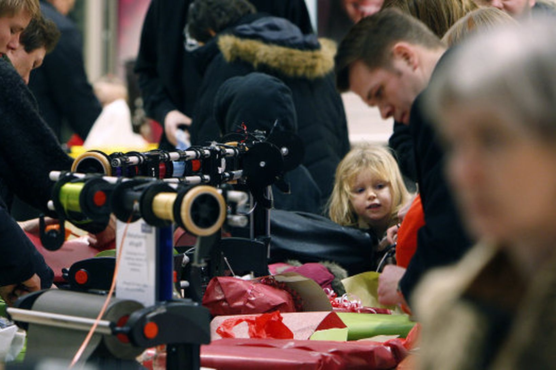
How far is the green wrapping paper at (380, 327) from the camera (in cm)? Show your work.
Opposite edges: (343, 321), (415, 323)
True size ≈ 19.5 cm
Size in the image = sqrt((415 - 343)^2 + (323 - 321)^2) = 72 px
Focal length ≈ 2040 px
Distance from the camera = focal length * true size / size in the image = 2040 * 19.5 / 72 = 552.5 cm
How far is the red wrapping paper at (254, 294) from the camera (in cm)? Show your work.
Opposite edges: (202, 302), (292, 297)
True size ≈ 25.3 cm
Size in the image = sqrt((292 - 202)^2 + (302 - 297)^2) = 90 px
Distance from the camera = focal length * true size / size in the image = 2040 * 25.3 / 90 = 573.5 cm
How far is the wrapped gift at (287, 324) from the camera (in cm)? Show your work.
Opposite edges: (210, 325), (345, 324)
True size ≈ 35.6 cm
Size in the image = sqrt((345 - 210)^2 + (325 - 324)^2) = 135 px
Distance from the camera = focal length * true size / size in the image = 2040 * 35.6 / 135 = 538.0 cm
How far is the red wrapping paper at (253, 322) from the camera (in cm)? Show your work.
Opposite edges: (214, 331), (292, 331)
True size ≈ 20.3 cm
Size in the image = 292 - 214 = 78 px
Distance from the camera = focal length * true size / size in the image = 2040 * 20.3 / 78 = 530.9 cm
